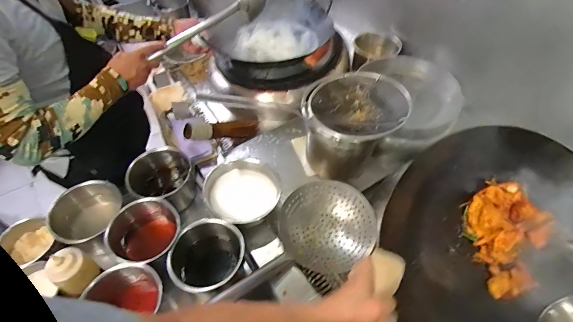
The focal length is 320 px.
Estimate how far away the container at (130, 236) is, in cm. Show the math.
Opposite edges: (106, 229), (179, 229)
Real span across the view ~ 17.8 cm
Span in the image = 179 - 106 = 73 px
Depth = focal length * real span / span in the image = 320 * 17.8 / 73 = 78.0 cm
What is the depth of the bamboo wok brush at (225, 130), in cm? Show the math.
Opposite edges: (183, 130), (258, 129)
Real span across the view ~ 23.9 cm
Span in the image = sqrt((258 - 183)**2 + (130 - 129)**2) = 75 px
Depth = focal length * real span / span in the image = 320 * 23.9 / 75 = 102.0 cm
